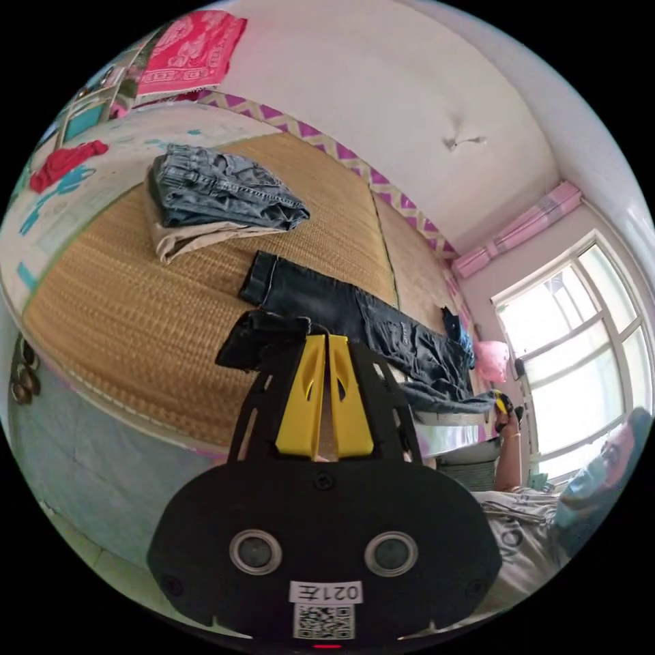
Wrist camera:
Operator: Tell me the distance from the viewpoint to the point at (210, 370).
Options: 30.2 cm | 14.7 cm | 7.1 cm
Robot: 30.2 cm
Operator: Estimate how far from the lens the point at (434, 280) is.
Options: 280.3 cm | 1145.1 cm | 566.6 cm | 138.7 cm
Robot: 138.7 cm
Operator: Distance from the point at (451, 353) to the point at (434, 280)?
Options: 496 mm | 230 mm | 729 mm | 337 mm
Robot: 729 mm
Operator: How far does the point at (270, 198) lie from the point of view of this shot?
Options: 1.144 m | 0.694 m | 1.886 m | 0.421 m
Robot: 0.421 m
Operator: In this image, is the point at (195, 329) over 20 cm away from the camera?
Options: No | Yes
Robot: Yes
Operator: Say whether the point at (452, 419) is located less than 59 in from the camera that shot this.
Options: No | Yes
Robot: Yes
